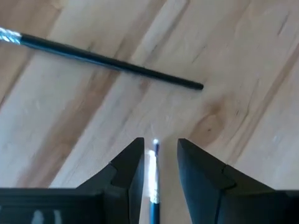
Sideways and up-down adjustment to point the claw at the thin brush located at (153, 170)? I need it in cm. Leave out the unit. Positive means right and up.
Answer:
(-0.6, -2.0)
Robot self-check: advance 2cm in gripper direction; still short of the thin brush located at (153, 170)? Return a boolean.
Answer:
False
